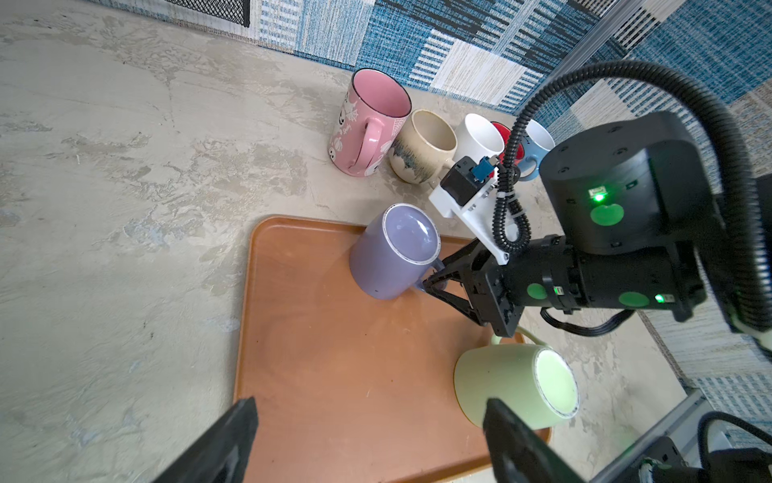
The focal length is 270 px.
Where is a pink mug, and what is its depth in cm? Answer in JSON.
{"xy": [382, 123], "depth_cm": 33.6}
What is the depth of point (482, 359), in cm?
31.1
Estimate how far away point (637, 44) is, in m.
0.611
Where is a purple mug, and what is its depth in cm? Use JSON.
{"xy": [395, 250], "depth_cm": 27.9}
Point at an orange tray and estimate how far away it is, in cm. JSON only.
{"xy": [347, 361], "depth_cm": 29.3}
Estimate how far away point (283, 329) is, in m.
0.282
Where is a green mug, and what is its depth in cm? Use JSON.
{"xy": [524, 374], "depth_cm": 26.0}
